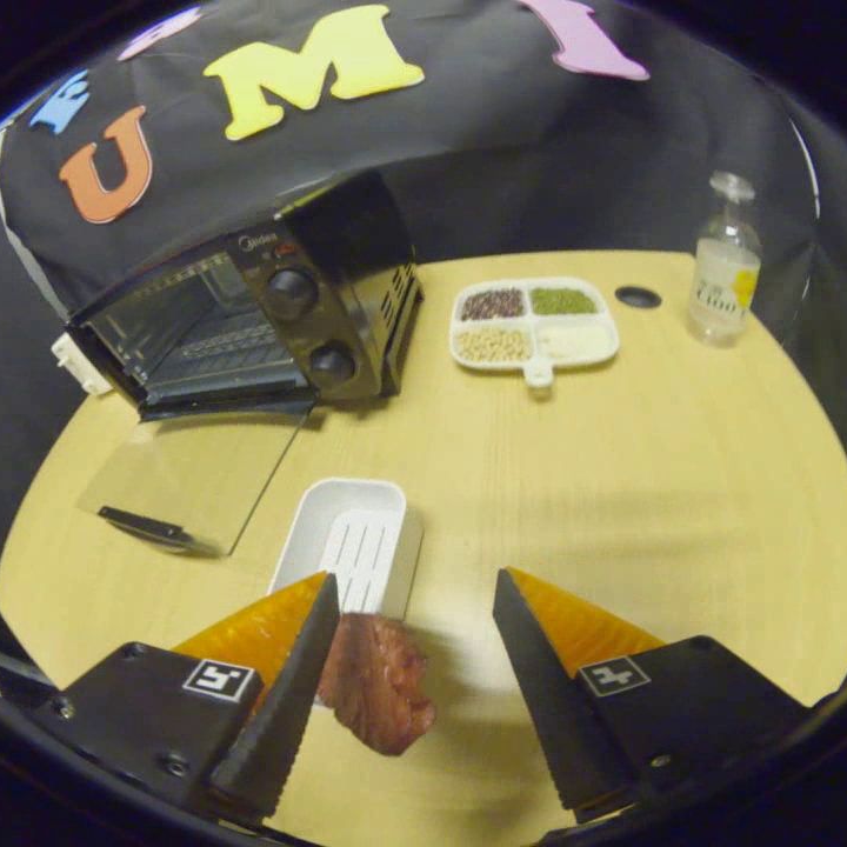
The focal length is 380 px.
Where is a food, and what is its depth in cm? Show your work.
Location: (487, 345)
Endpoints: (455, 345), (528, 345)
Size in pixels = 528 − 455 = 73 px
Real size ≈ 6.8 cm
Depth = focal length × real size / size in pixels = 380 × 6.8 / 73 = 35.4 cm
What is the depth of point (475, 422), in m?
0.30
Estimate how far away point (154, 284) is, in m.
0.23
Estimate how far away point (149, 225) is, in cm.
52.2
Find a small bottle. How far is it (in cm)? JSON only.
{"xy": [713, 307], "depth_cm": 25.9}
